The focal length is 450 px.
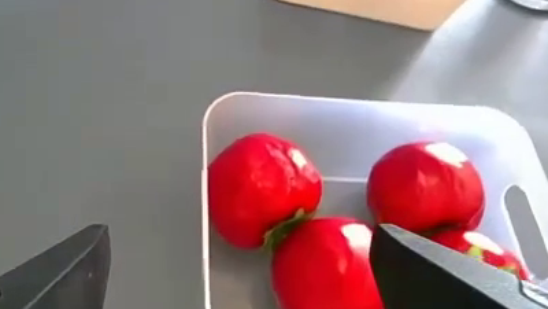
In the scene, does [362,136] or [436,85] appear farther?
[436,85]

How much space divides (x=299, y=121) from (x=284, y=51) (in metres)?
0.135

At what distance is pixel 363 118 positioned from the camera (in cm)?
28.3

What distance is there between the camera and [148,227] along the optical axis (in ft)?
0.921

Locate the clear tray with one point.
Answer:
(244,302)

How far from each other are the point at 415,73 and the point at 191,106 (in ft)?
0.676

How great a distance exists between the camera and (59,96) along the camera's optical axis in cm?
31.1

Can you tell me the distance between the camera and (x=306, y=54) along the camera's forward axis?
39.6 cm

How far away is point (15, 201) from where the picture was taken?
0.868 ft

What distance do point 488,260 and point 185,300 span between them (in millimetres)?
169

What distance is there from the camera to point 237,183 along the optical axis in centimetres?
24.6

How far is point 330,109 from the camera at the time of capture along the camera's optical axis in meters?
0.270

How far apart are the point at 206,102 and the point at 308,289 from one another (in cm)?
17.3

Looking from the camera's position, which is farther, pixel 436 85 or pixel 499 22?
pixel 499 22

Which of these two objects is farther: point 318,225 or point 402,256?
point 318,225

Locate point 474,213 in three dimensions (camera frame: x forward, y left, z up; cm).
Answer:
(27.8, -11.6, -3.5)

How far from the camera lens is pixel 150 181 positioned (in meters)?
0.297

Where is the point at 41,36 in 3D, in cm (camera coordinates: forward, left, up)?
(33.4, 18.4, 9.4)
